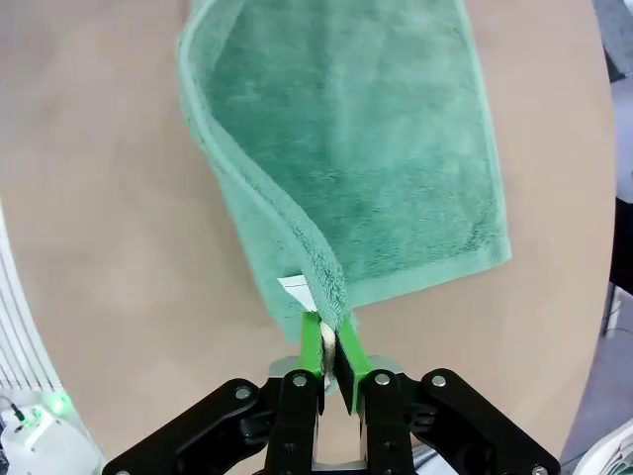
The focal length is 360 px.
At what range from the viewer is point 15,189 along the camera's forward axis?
0.763 feet

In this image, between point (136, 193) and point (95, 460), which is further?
point (95, 460)

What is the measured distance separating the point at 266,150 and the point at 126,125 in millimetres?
111

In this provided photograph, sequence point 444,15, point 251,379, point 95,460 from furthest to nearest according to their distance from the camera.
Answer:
point 95,460
point 251,379
point 444,15

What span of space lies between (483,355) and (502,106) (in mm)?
225

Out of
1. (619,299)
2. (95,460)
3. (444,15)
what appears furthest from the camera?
(619,299)

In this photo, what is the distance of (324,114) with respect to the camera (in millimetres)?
241

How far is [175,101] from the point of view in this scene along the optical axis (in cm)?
23.1

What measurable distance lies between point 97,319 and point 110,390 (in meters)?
0.08

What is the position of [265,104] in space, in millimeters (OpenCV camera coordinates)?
(-37, -97, 236)

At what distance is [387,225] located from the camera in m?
0.26

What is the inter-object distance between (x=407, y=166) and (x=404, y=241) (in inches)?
2.25

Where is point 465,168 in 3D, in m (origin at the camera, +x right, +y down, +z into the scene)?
(0.115, -0.058, 0.258)

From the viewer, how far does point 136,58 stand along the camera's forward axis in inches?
8.67

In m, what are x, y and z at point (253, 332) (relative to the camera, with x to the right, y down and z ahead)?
(-0.052, 0.072, 0.280)

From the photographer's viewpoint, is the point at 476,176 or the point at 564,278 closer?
the point at 476,176

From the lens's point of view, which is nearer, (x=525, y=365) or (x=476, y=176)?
(x=476, y=176)

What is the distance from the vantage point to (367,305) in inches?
11.05

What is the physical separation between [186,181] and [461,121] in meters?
0.21

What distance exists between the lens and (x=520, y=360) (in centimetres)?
31.3

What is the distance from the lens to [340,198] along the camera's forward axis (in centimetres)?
25.6

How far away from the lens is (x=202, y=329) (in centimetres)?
27.6

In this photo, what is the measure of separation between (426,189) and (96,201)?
25.7 centimetres
